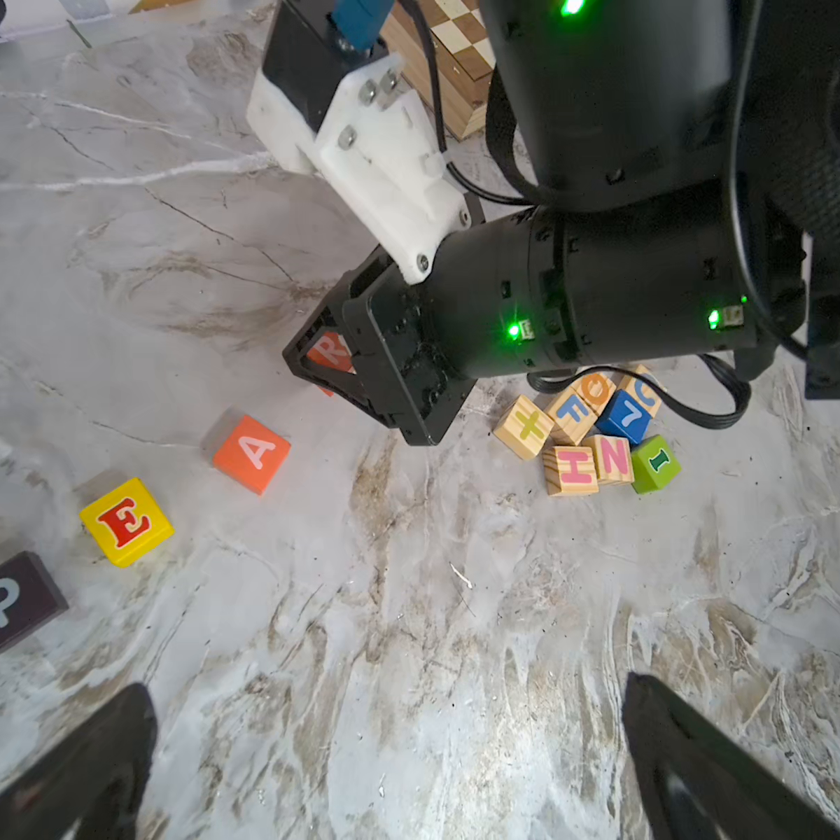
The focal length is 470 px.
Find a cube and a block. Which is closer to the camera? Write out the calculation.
Cube: pixel (655, 462), depth ~ 33.0 cm
Block: pixel (123, 520), depth ~ 21.8 cm
Comparison: 21.8 < 33.0
Closer: block
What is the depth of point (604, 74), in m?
0.10
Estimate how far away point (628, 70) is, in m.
0.10
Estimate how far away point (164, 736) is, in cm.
21.6
